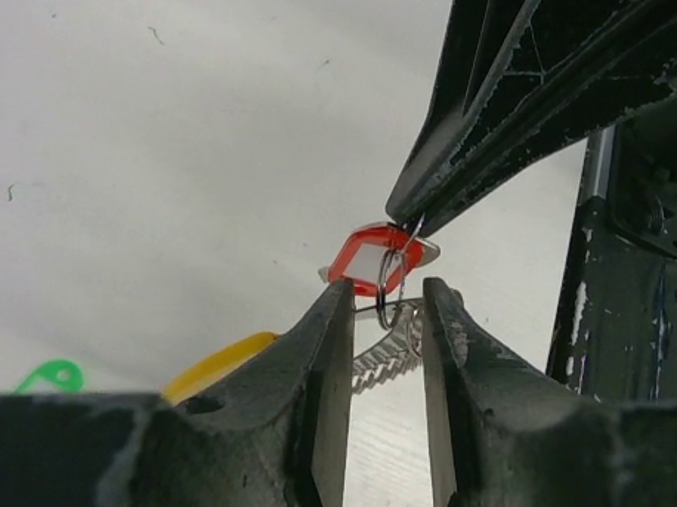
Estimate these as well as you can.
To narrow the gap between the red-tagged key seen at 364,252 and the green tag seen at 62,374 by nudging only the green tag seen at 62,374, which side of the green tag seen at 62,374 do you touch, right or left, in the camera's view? left
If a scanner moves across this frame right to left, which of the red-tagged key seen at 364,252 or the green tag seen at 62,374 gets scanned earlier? the red-tagged key
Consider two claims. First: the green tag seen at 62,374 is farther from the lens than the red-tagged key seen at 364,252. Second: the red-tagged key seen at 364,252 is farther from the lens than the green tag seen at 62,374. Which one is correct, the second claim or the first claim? the first claim
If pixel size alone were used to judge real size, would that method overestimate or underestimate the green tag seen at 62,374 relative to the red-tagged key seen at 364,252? underestimate
